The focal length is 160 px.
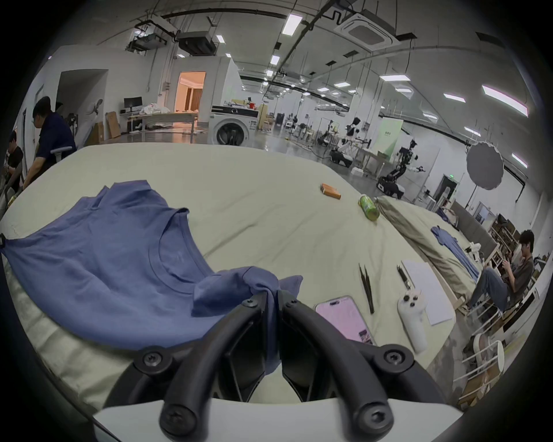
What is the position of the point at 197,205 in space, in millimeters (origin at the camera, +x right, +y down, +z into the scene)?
(-191, -39, 364)

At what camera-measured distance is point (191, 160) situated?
0.606 meters

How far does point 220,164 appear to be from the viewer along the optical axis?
616mm

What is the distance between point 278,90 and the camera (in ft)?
19.083

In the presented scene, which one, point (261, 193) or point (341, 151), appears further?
point (341, 151)

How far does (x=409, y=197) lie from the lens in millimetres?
3450

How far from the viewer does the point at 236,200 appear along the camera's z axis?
0.422m

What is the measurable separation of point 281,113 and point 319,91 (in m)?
2.273

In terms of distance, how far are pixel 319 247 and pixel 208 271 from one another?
23.3cm

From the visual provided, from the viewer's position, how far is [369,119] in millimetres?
5179

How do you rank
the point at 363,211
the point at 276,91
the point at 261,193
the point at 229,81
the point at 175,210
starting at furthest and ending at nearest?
the point at 276,91 → the point at 229,81 → the point at 363,211 → the point at 261,193 → the point at 175,210

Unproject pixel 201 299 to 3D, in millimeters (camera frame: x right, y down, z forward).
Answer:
(-73, 76, 138)

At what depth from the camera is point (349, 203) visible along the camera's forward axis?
61.8 cm

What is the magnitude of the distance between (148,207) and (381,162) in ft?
18.581

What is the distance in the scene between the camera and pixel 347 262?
0.327 metres

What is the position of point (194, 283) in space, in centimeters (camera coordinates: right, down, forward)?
(-12.2, 9.3, 21.3)

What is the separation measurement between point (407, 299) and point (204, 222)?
45.8 cm

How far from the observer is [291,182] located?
2.019 feet

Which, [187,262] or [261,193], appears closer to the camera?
[187,262]

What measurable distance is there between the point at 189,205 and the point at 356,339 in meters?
0.428

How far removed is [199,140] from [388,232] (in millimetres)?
4285

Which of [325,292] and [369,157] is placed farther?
[369,157]

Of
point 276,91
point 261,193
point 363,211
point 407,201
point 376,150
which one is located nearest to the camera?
point 261,193
